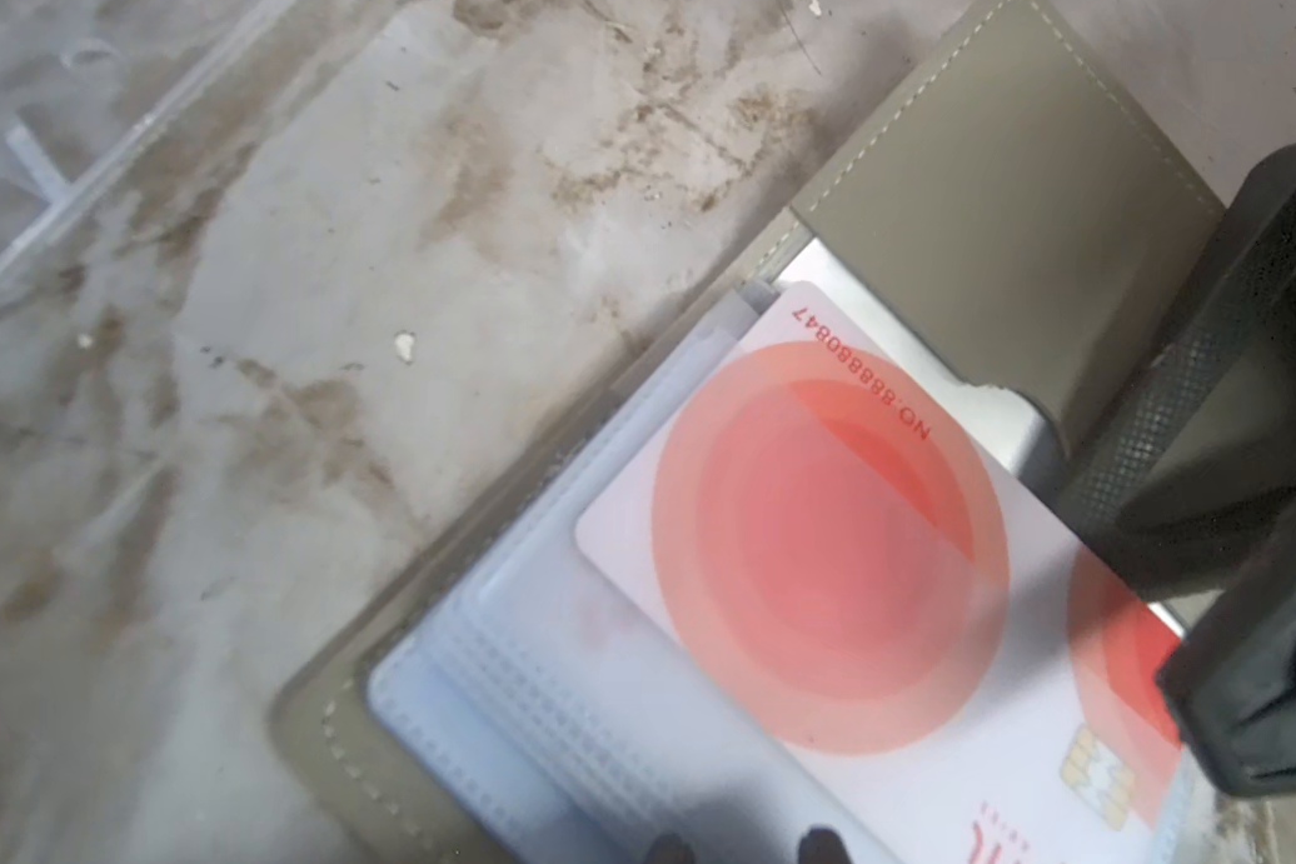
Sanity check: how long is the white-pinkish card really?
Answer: 3 inches.
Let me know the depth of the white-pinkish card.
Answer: 5 inches.
